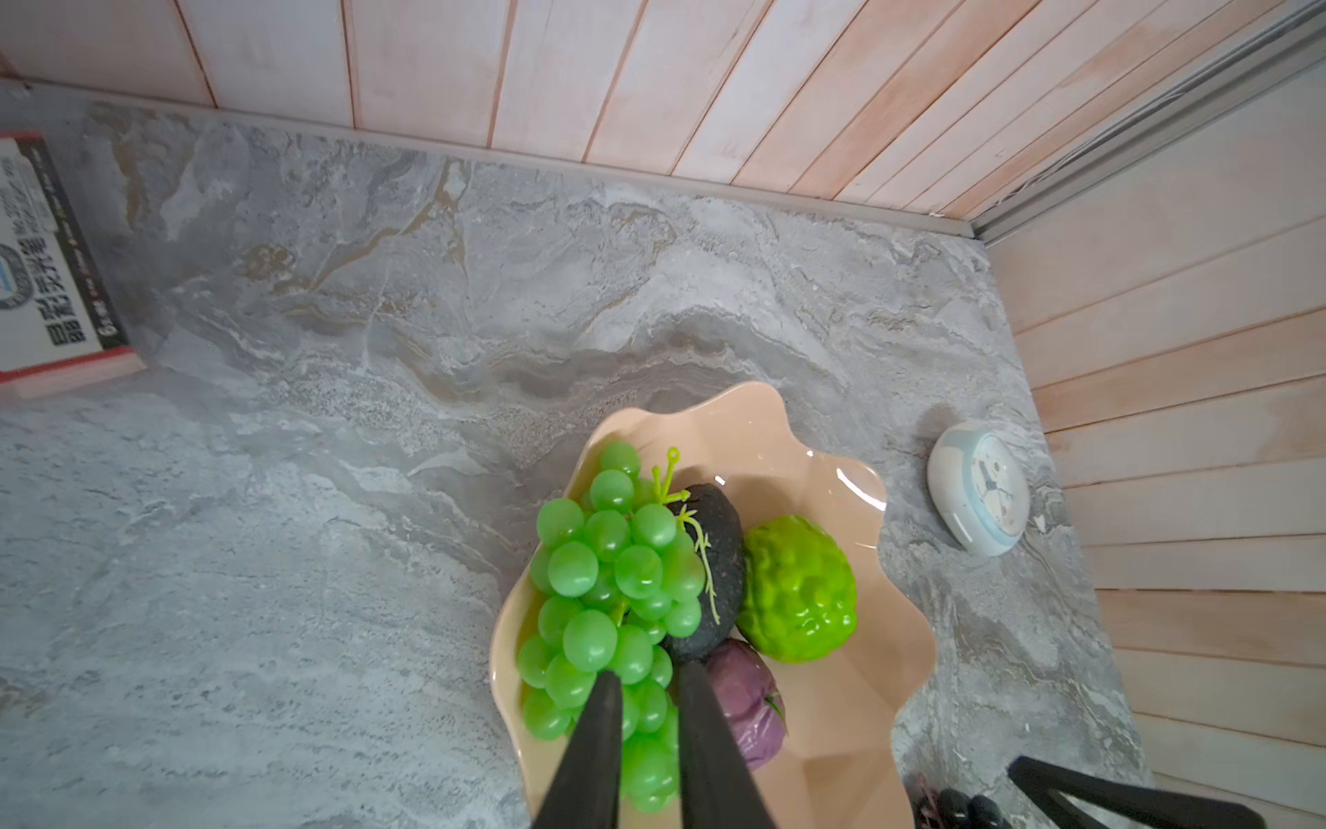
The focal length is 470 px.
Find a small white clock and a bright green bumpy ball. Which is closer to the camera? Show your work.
Small white clock: pixel (978, 481), depth ~ 40.6 cm
Bright green bumpy ball: pixel (798, 606), depth ~ 23.1 cm
Comparison: 23.1 < 40.6
Closer: bright green bumpy ball
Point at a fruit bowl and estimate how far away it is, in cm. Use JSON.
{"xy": [831, 781], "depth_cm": 25.9}
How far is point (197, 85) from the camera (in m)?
0.237
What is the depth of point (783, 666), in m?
0.290
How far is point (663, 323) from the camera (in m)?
0.324
